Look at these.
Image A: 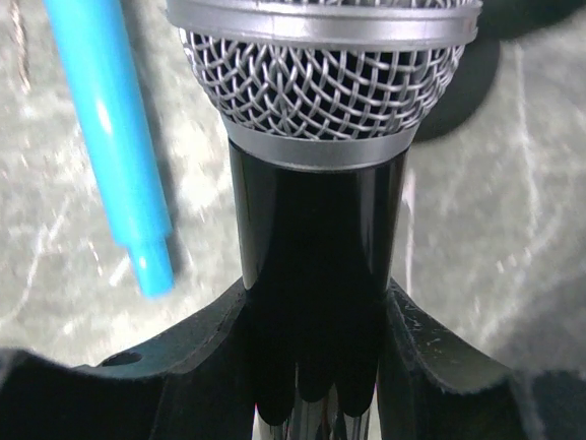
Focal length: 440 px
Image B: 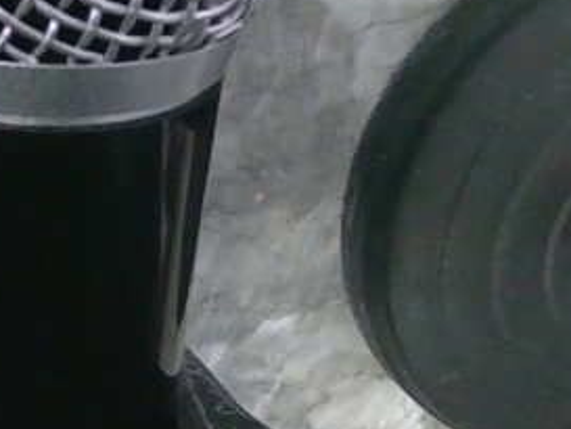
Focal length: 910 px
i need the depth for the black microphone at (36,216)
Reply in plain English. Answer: Estimated at 8.2 cm.
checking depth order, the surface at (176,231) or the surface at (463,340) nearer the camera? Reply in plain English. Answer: That's the surface at (176,231).
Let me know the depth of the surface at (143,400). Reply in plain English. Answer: Roughly 10.1 cm from the viewpoint.
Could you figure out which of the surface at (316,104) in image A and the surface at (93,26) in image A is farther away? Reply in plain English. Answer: The surface at (93,26) in image A is the farther one.
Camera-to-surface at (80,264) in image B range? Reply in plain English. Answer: Around 8.6 cm.
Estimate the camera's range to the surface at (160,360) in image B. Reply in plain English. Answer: The surface at (160,360) in image B sits about 10.1 cm away.
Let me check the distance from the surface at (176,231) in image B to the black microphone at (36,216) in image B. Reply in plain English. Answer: My estimate is 1.7 cm.
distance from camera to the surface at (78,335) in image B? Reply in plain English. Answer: Looks like 9.0 cm.
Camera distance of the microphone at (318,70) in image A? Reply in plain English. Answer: Looks like 6.9 cm.
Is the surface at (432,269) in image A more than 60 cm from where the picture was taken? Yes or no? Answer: no
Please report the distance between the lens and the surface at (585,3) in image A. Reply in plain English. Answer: Maybe 12.3 cm.
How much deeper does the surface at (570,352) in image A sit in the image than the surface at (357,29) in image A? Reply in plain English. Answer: 25.8 cm.
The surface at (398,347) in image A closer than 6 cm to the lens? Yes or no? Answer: no
